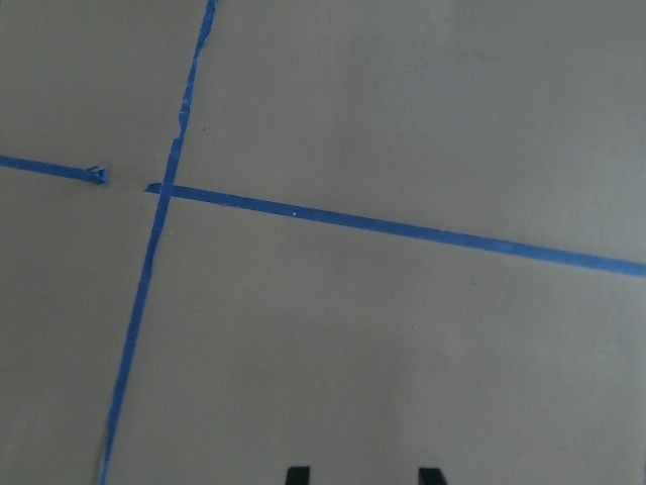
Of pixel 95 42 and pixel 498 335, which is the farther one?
pixel 95 42

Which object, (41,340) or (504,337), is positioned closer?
(504,337)

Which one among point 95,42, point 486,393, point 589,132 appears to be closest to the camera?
point 486,393

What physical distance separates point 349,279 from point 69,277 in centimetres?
24.5

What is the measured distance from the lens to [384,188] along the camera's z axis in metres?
0.39

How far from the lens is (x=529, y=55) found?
40.2 centimetres

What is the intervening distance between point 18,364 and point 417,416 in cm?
33.9

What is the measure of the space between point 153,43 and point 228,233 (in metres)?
0.20

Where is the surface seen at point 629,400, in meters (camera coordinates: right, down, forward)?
(0.233, 0.122, 0.353)

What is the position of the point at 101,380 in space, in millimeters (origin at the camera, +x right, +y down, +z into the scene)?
(-186, 117, 390)

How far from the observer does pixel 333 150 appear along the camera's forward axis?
1.324 ft

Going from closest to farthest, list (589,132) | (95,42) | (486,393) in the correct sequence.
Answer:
(486,393), (589,132), (95,42)

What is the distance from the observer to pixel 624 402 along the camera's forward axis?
353mm

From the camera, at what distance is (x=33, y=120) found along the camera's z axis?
43.5 centimetres

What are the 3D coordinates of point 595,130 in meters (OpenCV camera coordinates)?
(0.226, -0.091, 0.386)

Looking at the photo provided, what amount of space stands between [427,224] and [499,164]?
7.9 cm

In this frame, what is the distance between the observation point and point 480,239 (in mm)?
380

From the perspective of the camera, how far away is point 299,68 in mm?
419

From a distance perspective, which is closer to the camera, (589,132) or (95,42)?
(589,132)

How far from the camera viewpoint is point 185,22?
436 mm

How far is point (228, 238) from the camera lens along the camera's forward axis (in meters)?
0.40

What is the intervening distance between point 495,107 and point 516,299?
163 millimetres

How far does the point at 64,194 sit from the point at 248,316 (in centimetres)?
20.4
